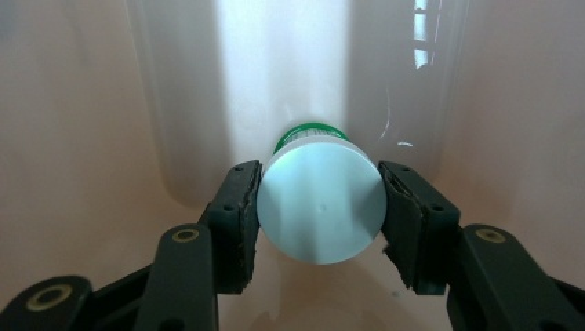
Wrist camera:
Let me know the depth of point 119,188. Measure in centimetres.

About 14.9 centimetres

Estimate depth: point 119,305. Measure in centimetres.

About 6.3 centimetres

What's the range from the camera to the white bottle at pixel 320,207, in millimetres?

About 81 millimetres

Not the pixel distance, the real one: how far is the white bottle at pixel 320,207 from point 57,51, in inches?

About 5.3 inches

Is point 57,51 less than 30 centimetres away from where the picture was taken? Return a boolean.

True

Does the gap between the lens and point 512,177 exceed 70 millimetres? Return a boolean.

True

